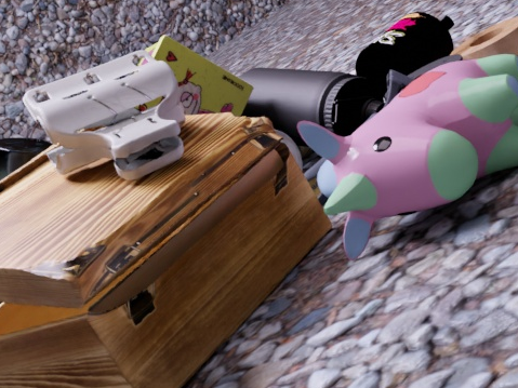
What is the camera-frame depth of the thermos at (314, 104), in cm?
110.5
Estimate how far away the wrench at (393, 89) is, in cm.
99.8
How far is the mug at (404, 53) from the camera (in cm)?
119.0
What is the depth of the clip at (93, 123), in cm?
85.0
